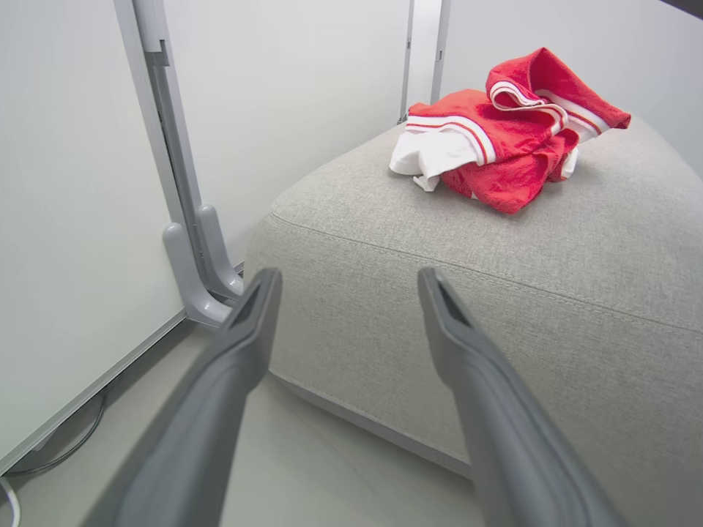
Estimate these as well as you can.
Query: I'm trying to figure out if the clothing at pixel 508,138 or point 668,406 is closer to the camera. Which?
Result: point 668,406
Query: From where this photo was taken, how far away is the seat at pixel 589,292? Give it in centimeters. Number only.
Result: 27.8
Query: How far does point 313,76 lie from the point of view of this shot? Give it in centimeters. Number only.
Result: 85.9
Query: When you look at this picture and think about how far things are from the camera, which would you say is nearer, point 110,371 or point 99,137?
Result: point 99,137
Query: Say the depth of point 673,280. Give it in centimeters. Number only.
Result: 27.0
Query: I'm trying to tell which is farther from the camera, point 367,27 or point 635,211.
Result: point 367,27
